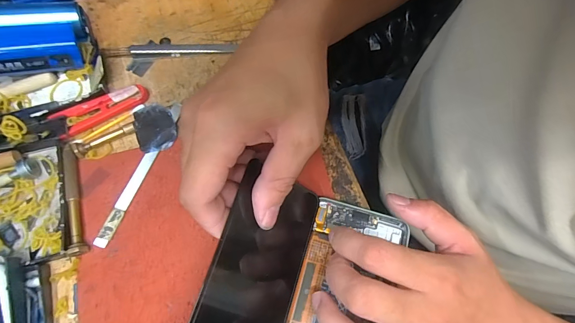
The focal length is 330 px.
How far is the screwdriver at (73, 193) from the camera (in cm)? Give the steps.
Edges: (68, 144), (73, 256)
Actual size across the view ≈ 8.6 cm
Apparent size = √((73 − 68)² + (256 − 144)²) = 112 px
Distance from the camera = focal length × actual size / apparent size = 330 × 8.6 / 112 = 25.3 cm
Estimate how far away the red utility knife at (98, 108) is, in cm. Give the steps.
Edges: (51, 119), (139, 85)
Actual size across the view ≈ 8.1 cm
Apparent size = √((139 − 51)² + (119 − 85)²) = 94 px
Distance from the camera = focal length × actual size / apparent size = 330 × 8.1 / 94 = 28.4 cm
